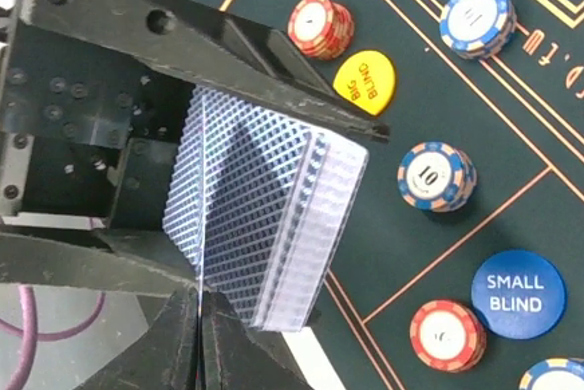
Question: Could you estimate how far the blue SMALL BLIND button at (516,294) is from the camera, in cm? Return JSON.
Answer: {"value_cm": 31.7}

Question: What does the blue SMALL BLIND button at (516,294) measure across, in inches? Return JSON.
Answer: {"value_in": 1.9}

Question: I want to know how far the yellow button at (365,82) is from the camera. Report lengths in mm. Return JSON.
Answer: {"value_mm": 402}

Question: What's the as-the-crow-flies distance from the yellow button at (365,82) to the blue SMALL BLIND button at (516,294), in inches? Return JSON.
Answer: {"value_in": 6.8}

